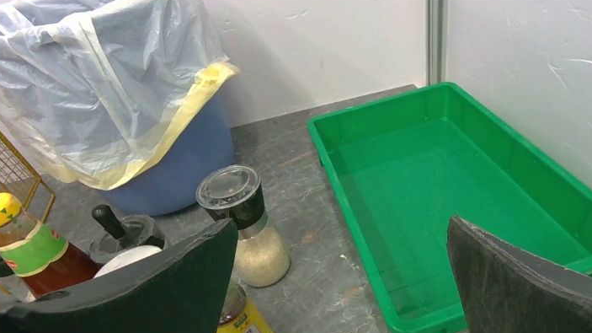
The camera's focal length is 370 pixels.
**If a card slides sideways across the lens and the white-lidded jar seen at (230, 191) is still visible after the small bottle seen at (46, 260) is hidden, which side did the card come from, left or right?**
left

**To wedge a folded napkin into the gap between the white-lidded jar and the small bottle seen at (46, 260), which side of the white-lidded jar should it go against, from the camera's view: right or left?**
left

**From the camera's view, which way would the yellow bottle cap seen at (7, 210) have to be slid to move it toward the gripper, right or left?**
right

**Would the yellow bottle cap seen at (7, 210) get closer to the centre if the camera's view shifted right?**
no

